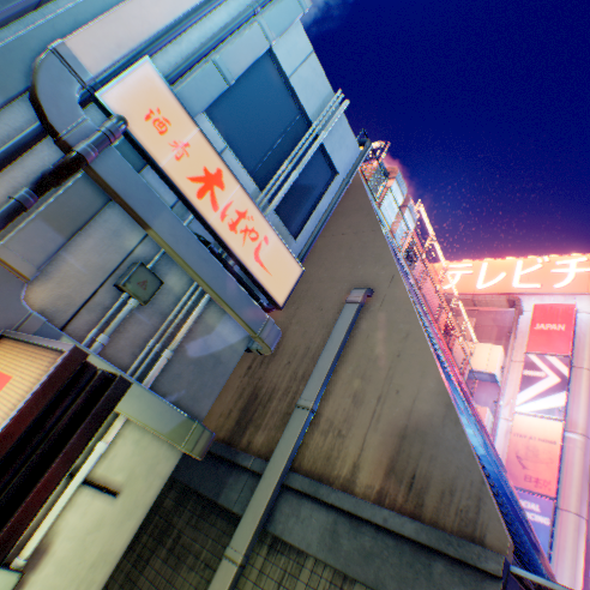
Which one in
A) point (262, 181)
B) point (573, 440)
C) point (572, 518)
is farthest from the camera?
point (573, 440)

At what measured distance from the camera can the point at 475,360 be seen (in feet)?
82.4

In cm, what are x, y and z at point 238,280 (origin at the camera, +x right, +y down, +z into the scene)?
(-66, -17, 458)

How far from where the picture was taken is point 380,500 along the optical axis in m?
4.48

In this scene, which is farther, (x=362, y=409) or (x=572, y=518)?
(x=572, y=518)

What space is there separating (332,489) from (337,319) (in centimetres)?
277

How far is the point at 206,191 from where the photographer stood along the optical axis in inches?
163

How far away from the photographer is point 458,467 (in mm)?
4255

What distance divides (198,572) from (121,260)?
14.1ft

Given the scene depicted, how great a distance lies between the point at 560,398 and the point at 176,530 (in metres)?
24.7

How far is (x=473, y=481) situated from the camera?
408 cm

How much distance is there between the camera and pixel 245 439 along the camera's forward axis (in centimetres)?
629

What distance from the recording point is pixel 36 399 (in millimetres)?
1871

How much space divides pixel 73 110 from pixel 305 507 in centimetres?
492

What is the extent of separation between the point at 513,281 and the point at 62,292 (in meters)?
33.8

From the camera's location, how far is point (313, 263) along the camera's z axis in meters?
8.69

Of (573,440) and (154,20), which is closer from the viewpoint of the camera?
(154,20)

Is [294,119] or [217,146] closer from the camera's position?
[217,146]

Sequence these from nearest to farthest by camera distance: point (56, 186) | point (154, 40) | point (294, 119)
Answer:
point (56, 186) < point (154, 40) < point (294, 119)

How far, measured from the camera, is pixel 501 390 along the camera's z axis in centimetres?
2362

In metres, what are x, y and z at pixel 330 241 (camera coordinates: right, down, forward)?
(0.85, -1.23, 8.92)

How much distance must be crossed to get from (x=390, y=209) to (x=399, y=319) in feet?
32.7

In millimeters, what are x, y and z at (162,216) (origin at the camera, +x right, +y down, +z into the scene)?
(-1227, -731, 3695)
